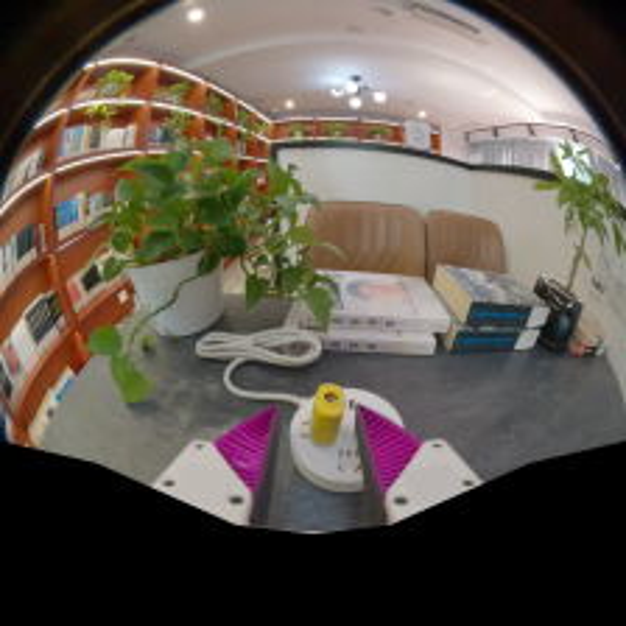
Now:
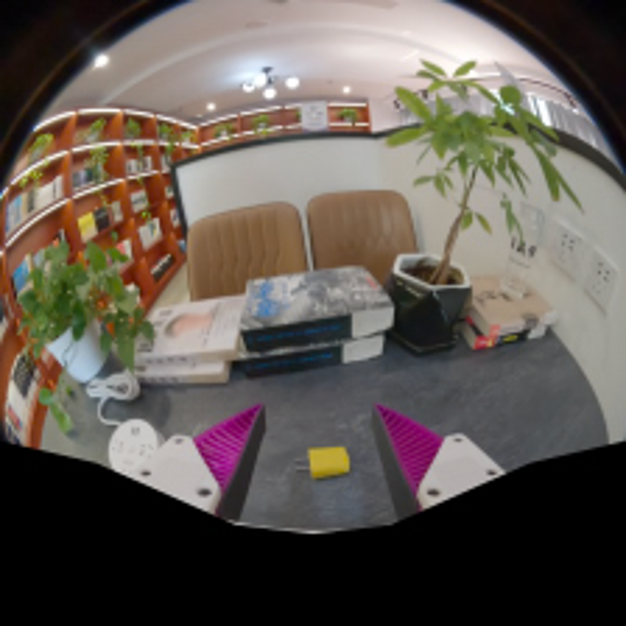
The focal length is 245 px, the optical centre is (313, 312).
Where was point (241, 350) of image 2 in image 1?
[458, 323]
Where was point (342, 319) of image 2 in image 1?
[527, 310]
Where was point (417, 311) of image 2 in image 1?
[559, 315]
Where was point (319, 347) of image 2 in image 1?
[509, 331]
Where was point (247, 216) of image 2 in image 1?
[376, 210]
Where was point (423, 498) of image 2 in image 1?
on the gripper
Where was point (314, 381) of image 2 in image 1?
[502, 361]
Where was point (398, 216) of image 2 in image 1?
[494, 245]
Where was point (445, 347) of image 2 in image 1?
[563, 348]
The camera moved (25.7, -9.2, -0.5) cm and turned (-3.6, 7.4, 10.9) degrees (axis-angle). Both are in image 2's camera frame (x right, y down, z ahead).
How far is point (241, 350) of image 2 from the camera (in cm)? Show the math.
In image 1: (458, 323)
Lens distortion: too large to triangulate
Depth by eye ≈ 33.1 cm
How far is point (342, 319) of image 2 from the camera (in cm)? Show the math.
In image 1: (527, 310)
Lens distortion: too large to triangulate
Depth by eye ≈ 31.5 cm
